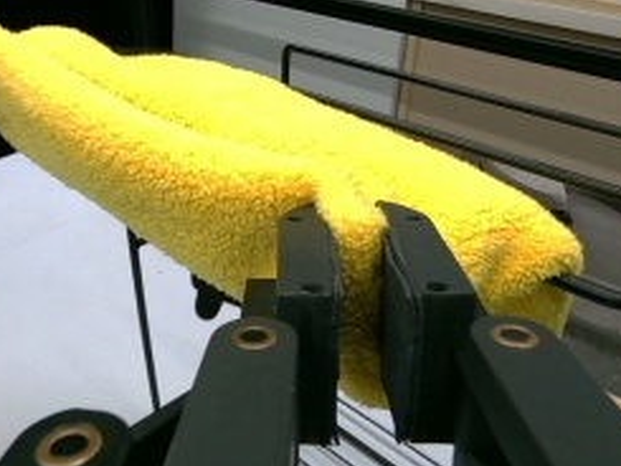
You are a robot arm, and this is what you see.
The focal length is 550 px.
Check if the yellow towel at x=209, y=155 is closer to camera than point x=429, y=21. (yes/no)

Yes.

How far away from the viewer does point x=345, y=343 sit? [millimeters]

About 95 millimeters.

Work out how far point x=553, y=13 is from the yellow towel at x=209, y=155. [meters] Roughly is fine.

The distance is about 1.27 meters.

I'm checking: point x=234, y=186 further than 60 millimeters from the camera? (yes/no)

Yes.

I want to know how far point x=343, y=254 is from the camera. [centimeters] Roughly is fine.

About 9 centimeters.

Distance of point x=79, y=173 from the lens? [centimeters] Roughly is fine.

Looks like 13 centimeters.

